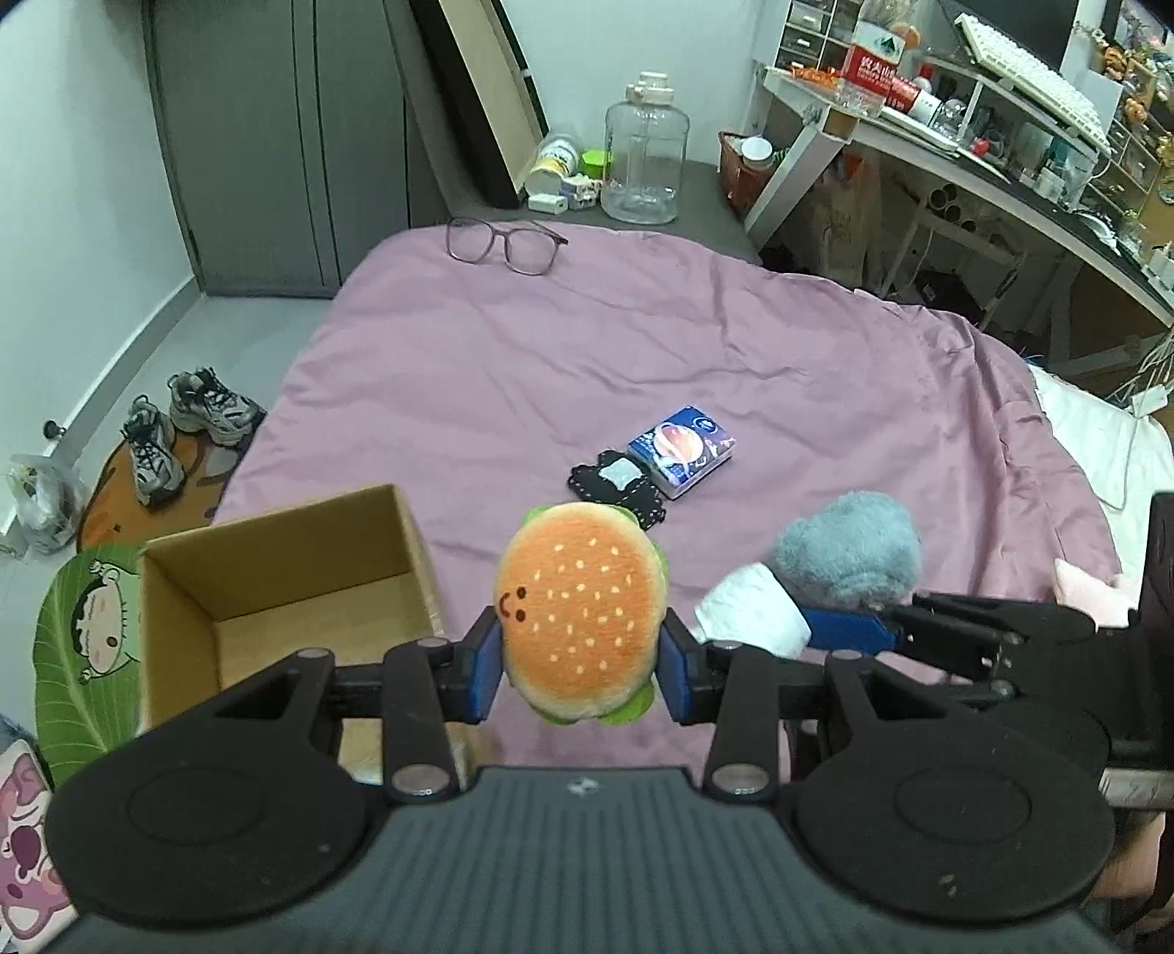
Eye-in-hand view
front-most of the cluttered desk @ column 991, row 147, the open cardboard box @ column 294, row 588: open cardboard box
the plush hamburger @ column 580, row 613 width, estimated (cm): 4.2
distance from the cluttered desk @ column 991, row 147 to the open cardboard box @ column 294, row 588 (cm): 109.3
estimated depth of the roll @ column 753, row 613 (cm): 19.0
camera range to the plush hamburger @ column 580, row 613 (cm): 13.0
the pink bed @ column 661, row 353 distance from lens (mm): 493
